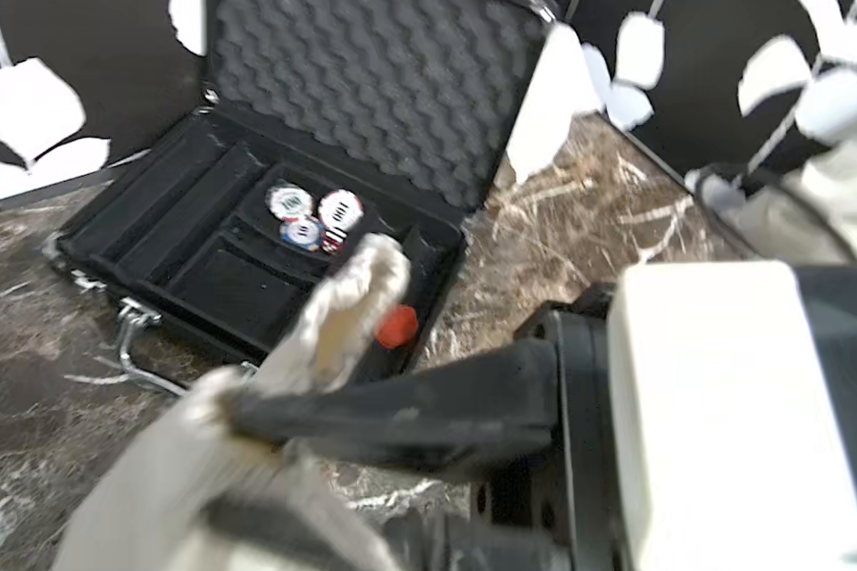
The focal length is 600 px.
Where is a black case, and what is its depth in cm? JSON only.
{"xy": [368, 52], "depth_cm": 51.8}
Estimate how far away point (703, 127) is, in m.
0.77
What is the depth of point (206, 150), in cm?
58.8
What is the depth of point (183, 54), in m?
0.58
